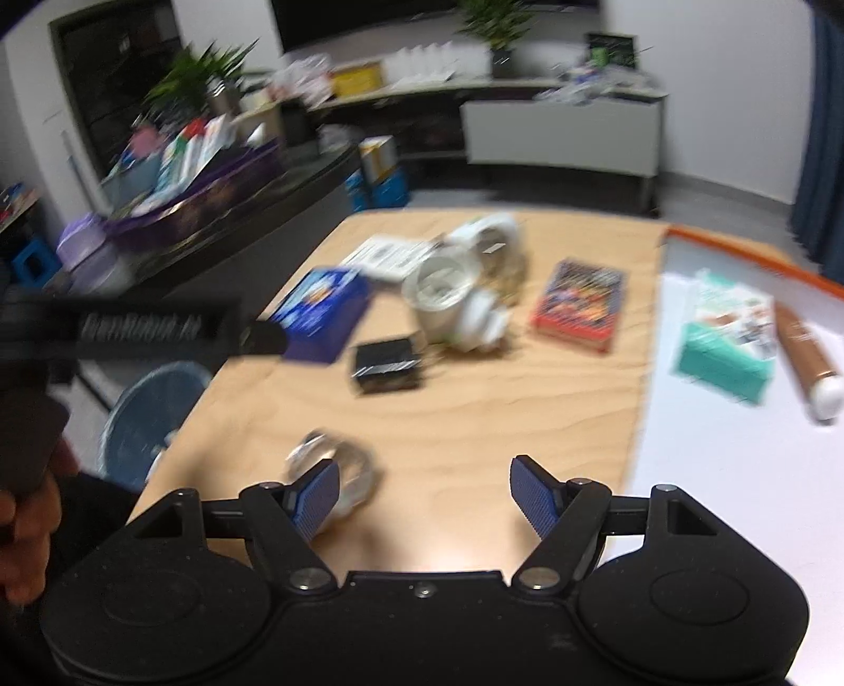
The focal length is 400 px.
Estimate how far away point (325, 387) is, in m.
0.28
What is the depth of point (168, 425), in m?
0.52
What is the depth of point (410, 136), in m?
1.26
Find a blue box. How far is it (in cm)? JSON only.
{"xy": [320, 313], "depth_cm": 28.3}
